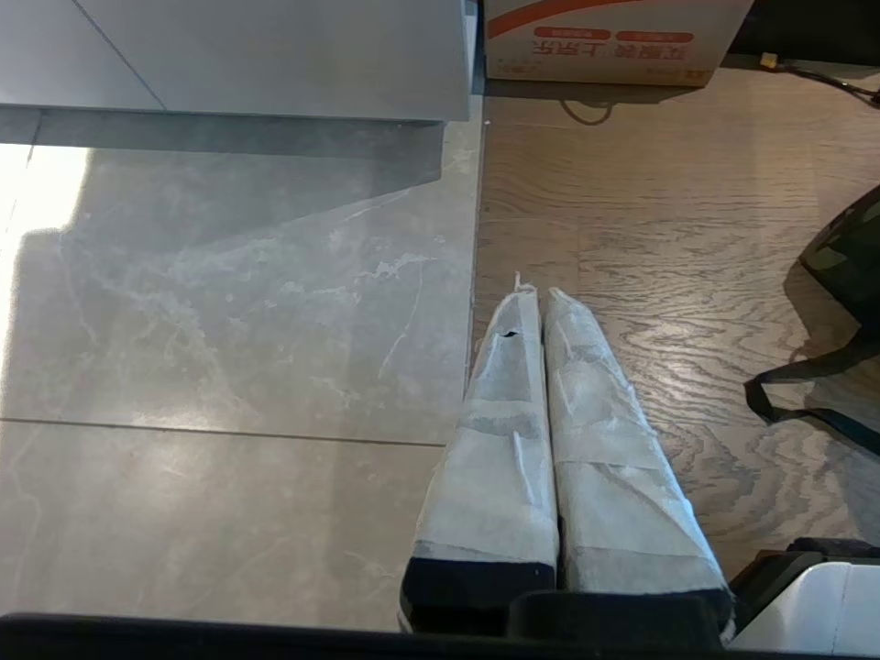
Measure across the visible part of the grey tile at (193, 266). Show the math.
True size ~ 59.9 cm
Endpoints: (3, 256), (470, 282)
Apparent size = sqrt((470 - 3)**2 + (282 - 256)**2) = 468 px
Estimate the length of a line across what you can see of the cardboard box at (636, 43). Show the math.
True size ~ 30.4 cm
Endpoints: (486, 43), (731, 43)
Apparent size = 731 - 486 = 245 px
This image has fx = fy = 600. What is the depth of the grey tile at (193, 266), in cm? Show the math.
Depth = focal length * true size / apparent size = 600 * 59.9 / 468 = 76.8 cm
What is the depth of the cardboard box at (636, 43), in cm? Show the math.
Depth = focal length * true size / apparent size = 600 * 30.4 / 245 = 74.4 cm
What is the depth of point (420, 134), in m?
0.80
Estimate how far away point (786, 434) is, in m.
0.68
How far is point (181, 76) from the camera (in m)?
0.62
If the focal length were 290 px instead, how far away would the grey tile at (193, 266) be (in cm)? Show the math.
Depth = focal length * true size / apparent size = 290 * 59.9 / 468 = 37.1 cm
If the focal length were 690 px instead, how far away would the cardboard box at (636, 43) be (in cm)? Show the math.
Depth = focal length * true size / apparent size = 690 * 30.4 / 245 = 85.6 cm
